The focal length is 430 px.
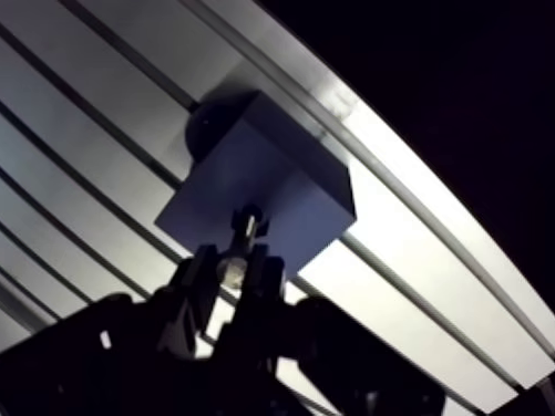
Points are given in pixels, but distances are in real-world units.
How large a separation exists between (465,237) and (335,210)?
13.0 centimetres

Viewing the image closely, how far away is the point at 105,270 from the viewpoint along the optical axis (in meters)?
0.32

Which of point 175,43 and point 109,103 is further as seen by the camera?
point 109,103

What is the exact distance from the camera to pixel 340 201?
0.20m

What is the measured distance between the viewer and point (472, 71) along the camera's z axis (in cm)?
82.1

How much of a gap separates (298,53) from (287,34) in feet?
0.04

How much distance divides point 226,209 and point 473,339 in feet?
0.80

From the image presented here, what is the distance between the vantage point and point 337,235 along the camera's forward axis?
0.21 meters

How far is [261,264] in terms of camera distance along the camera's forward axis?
0.517 ft

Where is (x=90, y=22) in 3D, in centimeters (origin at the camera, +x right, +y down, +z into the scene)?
(-12.6, -12.3, 24.3)

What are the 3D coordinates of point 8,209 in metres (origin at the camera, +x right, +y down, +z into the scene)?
(-0.229, 0.000, 0.308)

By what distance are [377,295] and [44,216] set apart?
27.1 cm

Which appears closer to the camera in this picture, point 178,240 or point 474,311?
point 178,240

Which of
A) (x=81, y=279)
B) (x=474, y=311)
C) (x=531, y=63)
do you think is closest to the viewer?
(x=474, y=311)

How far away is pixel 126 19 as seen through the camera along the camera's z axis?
235 millimetres

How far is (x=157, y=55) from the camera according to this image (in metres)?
0.24

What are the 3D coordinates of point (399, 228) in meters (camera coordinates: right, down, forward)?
(0.082, 0.014, 0.280)

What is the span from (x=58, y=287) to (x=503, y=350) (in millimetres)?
400

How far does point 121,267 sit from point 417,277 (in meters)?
0.23

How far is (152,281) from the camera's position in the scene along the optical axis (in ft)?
1.05

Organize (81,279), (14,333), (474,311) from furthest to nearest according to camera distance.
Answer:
(14,333), (81,279), (474,311)

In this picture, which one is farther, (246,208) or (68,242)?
(68,242)

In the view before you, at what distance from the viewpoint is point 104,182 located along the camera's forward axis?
287 millimetres
